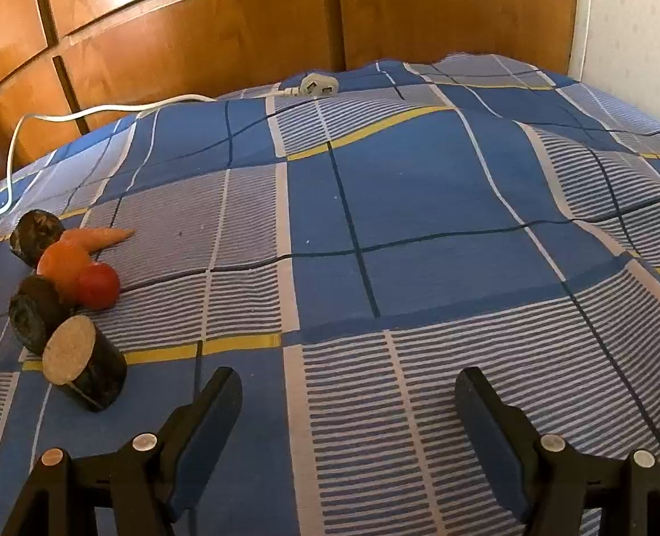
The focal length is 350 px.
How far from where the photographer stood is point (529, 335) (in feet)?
0.420

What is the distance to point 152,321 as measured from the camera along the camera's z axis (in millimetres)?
157

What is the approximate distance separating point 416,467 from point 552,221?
0.160 metres

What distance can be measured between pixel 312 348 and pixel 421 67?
0.412 metres

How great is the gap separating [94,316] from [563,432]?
23.1 cm

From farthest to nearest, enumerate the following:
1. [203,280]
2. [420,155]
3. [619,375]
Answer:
1. [420,155]
2. [203,280]
3. [619,375]

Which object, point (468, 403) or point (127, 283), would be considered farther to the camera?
point (127, 283)

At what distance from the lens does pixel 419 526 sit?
0.273ft

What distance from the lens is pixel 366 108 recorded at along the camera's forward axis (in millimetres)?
242

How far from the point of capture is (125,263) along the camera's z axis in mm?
192

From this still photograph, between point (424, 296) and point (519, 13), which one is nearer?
point (424, 296)

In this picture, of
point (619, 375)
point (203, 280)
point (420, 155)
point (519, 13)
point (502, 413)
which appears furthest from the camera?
point (519, 13)

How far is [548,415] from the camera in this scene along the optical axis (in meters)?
0.102

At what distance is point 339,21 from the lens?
37.0cm

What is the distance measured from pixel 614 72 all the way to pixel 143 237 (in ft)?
2.026

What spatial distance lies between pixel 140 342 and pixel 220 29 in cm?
39.8

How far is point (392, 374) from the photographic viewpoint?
0.125 meters

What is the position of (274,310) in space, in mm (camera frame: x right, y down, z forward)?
(-25, 19, 154)

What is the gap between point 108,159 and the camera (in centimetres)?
31.3

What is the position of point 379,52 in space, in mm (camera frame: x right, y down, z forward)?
(64, -291, 405)

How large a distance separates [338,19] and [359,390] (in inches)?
17.28

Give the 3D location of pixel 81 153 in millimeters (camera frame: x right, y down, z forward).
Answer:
(-319, -147, 346)

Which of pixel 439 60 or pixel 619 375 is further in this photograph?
pixel 439 60
